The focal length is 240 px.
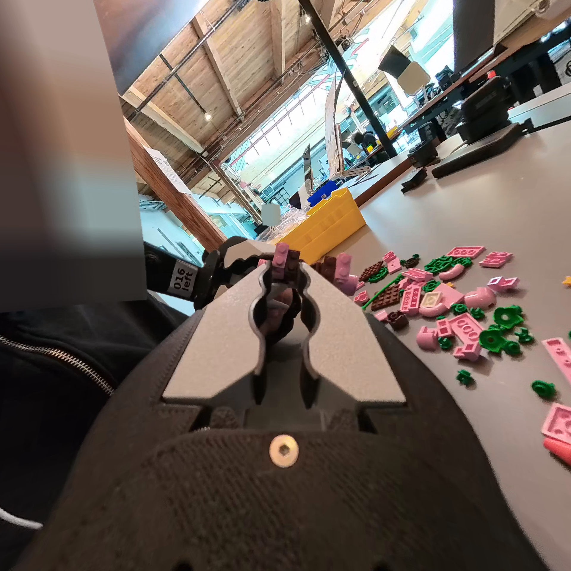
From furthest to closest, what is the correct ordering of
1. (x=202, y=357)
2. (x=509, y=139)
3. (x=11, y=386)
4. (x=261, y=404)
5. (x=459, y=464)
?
(x=509, y=139), (x=261, y=404), (x=11, y=386), (x=202, y=357), (x=459, y=464)

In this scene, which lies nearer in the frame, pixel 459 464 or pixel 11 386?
pixel 459 464

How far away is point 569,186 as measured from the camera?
223 millimetres

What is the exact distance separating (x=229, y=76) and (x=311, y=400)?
6.01 metres

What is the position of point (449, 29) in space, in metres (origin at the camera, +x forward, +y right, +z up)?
(4.350, 2.983, 4.647)

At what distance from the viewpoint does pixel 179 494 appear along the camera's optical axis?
0.144 feet

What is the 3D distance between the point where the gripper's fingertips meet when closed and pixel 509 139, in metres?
0.48

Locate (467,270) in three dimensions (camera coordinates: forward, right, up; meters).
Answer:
(0.223, 0.170, 0.014)

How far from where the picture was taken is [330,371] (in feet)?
0.23

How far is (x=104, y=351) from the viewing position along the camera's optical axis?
225 mm

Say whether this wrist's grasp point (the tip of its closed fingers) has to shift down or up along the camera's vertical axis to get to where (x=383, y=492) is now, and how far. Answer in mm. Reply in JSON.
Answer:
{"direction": "down", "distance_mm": 53}

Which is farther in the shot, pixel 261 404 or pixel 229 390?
pixel 261 404

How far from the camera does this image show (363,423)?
0.06 meters

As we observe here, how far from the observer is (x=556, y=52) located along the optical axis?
249.2 cm

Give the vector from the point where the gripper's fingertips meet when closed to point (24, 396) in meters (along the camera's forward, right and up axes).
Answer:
(0.014, -0.182, -0.092)

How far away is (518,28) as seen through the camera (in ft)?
0.87

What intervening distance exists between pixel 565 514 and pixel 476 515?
3.64 inches

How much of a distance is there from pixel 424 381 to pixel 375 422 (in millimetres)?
21

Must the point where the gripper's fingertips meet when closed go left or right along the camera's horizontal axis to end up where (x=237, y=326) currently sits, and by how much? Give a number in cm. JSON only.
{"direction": "left", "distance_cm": 1.8}

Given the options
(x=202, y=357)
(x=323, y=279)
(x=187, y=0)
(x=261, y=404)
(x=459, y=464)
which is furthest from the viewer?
(x=187, y=0)

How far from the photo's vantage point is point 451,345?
0.17m

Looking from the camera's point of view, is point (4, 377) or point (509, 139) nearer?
point (4, 377)

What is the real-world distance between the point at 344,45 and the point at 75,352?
6.94 meters

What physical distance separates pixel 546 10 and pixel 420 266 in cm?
25.8

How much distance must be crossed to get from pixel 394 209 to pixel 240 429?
58.1cm

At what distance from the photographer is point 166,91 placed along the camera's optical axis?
378.8 cm

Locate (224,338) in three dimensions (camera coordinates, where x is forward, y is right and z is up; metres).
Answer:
(0.082, -0.021, -0.018)
